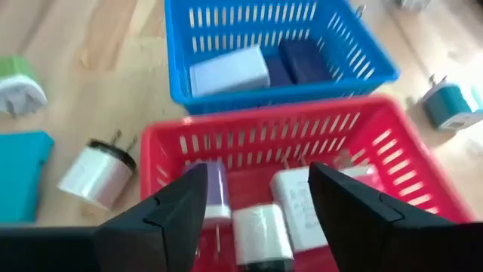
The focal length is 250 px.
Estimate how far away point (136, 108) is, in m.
0.207
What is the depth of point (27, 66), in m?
0.194
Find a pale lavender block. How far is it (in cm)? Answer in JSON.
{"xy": [229, 71], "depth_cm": 19.6}
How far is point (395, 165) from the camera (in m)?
0.152
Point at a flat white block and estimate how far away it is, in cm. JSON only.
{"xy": [303, 198], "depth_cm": 15.1}
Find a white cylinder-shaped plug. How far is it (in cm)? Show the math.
Position in the image: (259, 228)
Endpoints: (235, 241), (288, 236)
Apparent span = sqrt((288 - 235)^2 + (241 - 236)^2) = 53 px
Real span ≈ 2.9 cm
Depth = focal length * real span / apparent span = 250 * 2.9 / 53 = 13.7 cm
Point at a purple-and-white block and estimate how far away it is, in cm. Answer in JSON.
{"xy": [213, 192], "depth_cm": 14.4}
